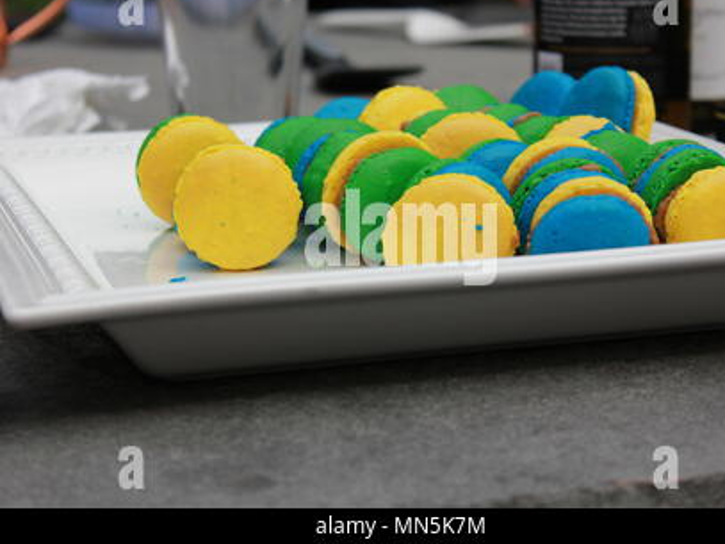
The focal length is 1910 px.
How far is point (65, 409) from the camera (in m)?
0.614
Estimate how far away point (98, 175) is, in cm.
84.2
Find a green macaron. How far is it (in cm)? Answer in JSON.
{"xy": [378, 189], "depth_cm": 69.4}
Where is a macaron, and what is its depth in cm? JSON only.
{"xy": [449, 223], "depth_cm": 64.5}
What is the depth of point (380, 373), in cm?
63.5
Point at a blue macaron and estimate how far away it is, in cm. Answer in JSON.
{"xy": [545, 93], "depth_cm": 85.6}
